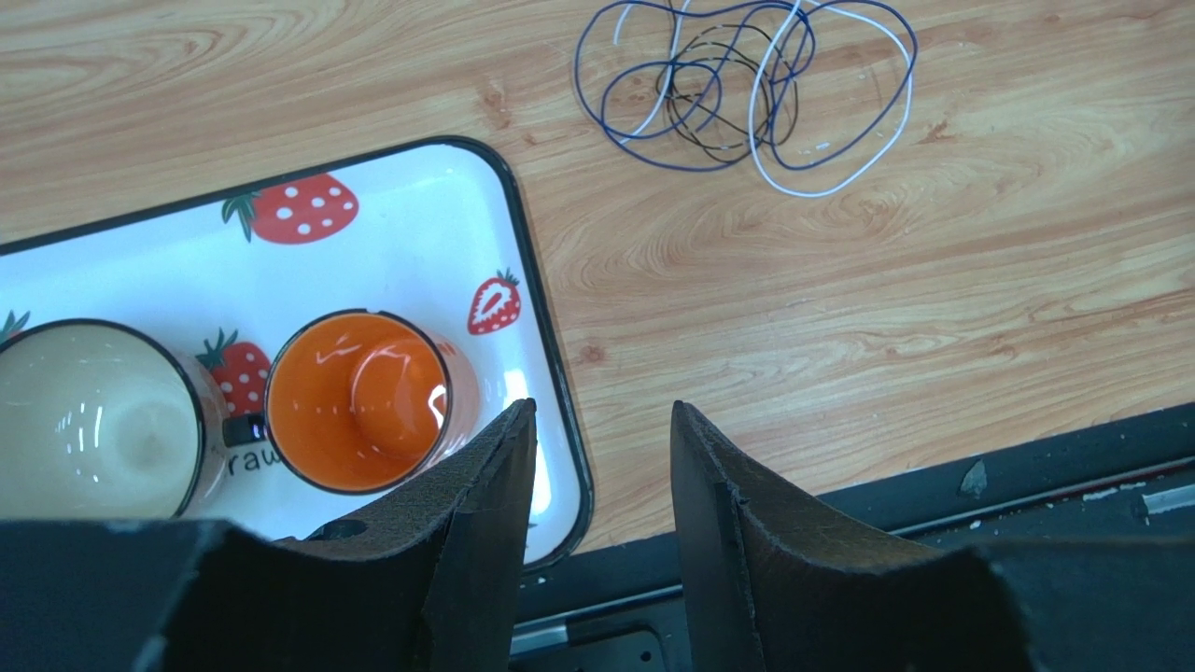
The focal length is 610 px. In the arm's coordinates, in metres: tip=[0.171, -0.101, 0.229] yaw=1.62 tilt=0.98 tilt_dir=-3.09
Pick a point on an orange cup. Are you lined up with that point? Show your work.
Orange cup: at (358, 399)
Spot straight below the gripper: (604, 410)
Offset right in the picture ≈ -0.147 m
Offset up in the picture ≈ 0.005 m
Picture right, in the arm's axes = (cos(yaw), sin(yaw)) = (cos(1.62), sin(1.62)) = (-0.049, 0.999)
Picture up, in the arm's axes = (-sin(yaw), cos(yaw)) = (-0.999, -0.049)
Move = offset right * picture right + offset up * picture up = -0.147 * (-0.049, 0.999) + 0.005 * (-0.999, -0.049) = (0.002, -0.147) m
New position = tip + move = (0.171, -0.101) + (0.002, -0.147) = (0.173, -0.248) m
Distance to move = sqrt(0.002^2 + (-0.147)^2) = 0.147 m
Lined up (within 0.02 m)? 0.147 >= 0.02, so no
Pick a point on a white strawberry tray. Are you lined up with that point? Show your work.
White strawberry tray: at (421, 197)
Spot straight below the gripper: (604, 410)
Offset right in the picture ≈ -0.116 m
Offset up in the picture ≈ 0.131 m
Picture right, in the arm's axes = (cos(yaw), sin(yaw)) = (cos(1.62), sin(1.62)) = (-0.049, 0.999)
Picture up, in the arm's axes = (-sin(yaw), cos(yaw)) = (-0.999, -0.049)
Move = offset right * picture right + offset up * picture up = -0.116 * (-0.049, 0.999) + 0.131 * (-0.999, -0.049) = (-0.125, -0.122) m
New position = tip + move = (0.171, -0.101) + (-0.125, -0.122) = (0.046, -0.223) m
Distance to move = sqrt((-0.125)^2 + (-0.122)^2) = 0.175 m
Lined up (within 0.02 m)? 0.175 >= 0.02, so no
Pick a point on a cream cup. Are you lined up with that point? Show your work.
Cream cup: at (92, 420)
Spot straight below the gripper: (604, 410)
Offset right in the picture ≈ -0.293 m
Offset up in the picture ≈ -0.010 m
Picture right, in the arm's axes = (cos(yaw), sin(yaw)) = (cos(1.62), sin(1.62)) = (-0.049, 0.999)
Picture up, in the arm's axes = (-sin(yaw), cos(yaw)) = (-0.999, -0.049)
Move = offset right * picture right + offset up * picture up = -0.293 * (-0.049, 0.999) + (-0.010) * (-0.999, -0.049) = (0.024, -0.292) m
New position = tip + move = (0.171, -0.101) + (0.024, -0.292) = (0.195, -0.393) m
Distance to move = sqrt(0.024^2 + (-0.292)^2) = 0.293 m
Lined up (within 0.02 m)? 0.293 >= 0.02, so no
